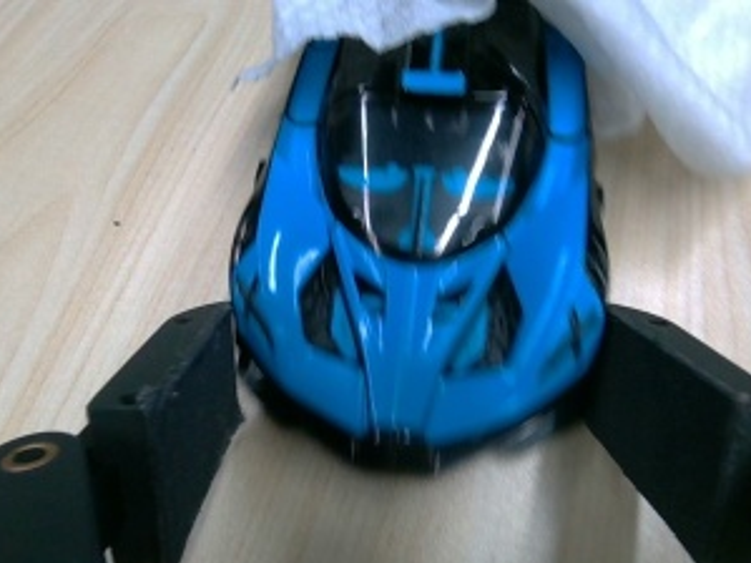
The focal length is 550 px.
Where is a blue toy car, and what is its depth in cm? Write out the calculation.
Location: (420, 257)
Endpoints: (390, 51), (441, 447)
Size in the image = sqrt((441 - 390)^2 + (447 - 51)^2) = 399 px
Real size: about 6.9 cm
Distance = focal length * real size / size in the image = 550 * 6.9 / 399 = 9.5 cm
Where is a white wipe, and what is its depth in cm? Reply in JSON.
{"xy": [714, 66], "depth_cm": 10.9}
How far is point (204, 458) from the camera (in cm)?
7.9
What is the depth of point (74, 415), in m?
0.113
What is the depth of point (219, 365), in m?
0.085
